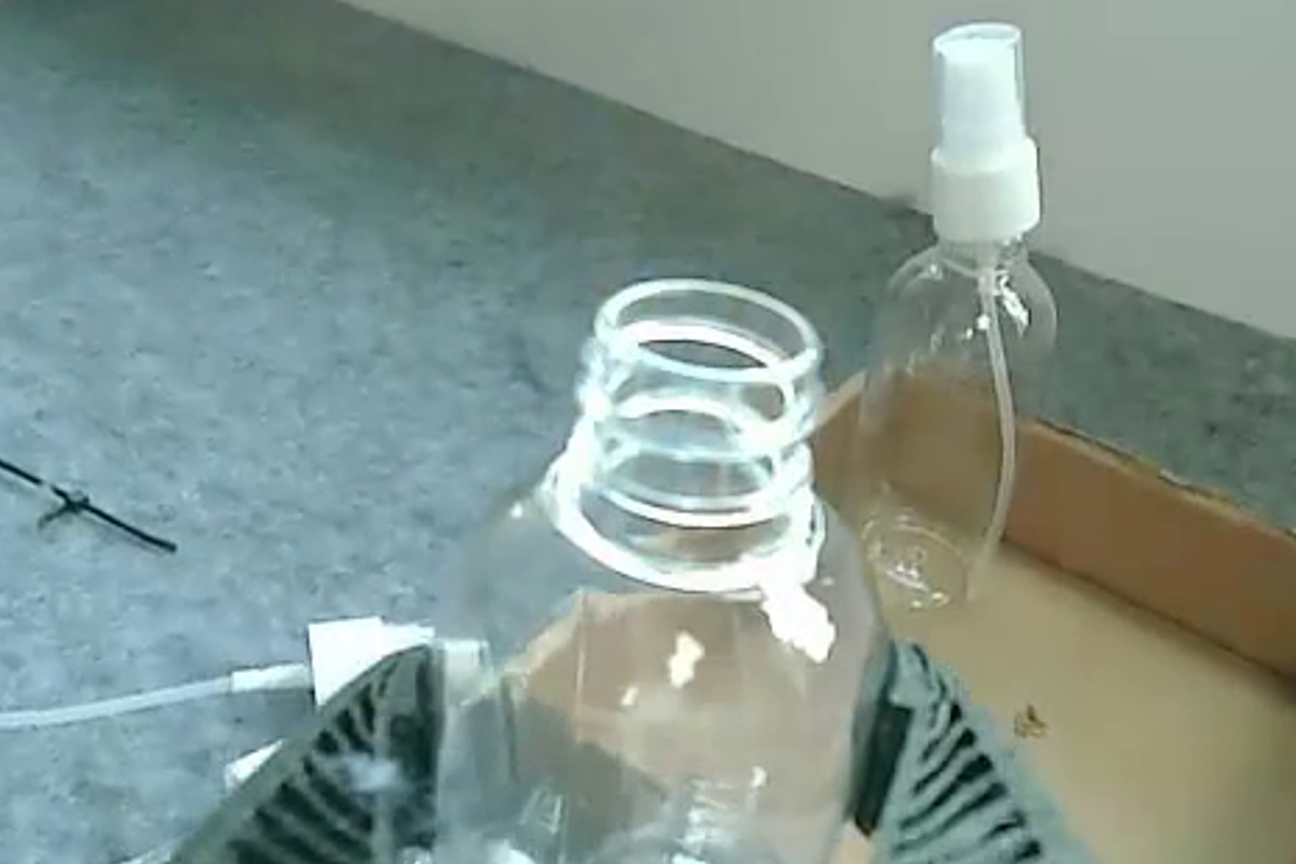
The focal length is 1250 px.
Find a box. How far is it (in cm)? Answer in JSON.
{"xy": [1222, 687], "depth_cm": 31.3}
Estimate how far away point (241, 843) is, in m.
0.091
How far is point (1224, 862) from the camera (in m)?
0.273
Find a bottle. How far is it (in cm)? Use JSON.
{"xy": [664, 634], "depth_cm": 10.9}
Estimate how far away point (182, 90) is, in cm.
55.9
